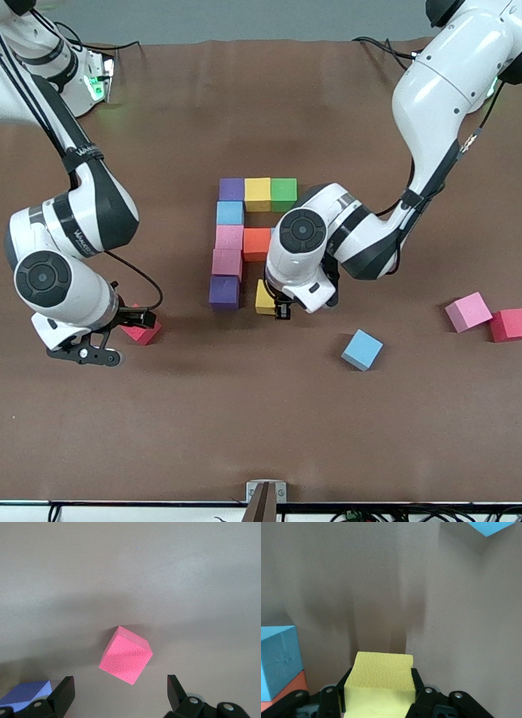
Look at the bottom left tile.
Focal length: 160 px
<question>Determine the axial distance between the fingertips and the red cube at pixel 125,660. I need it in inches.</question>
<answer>Roughly 2.8 in.</answer>
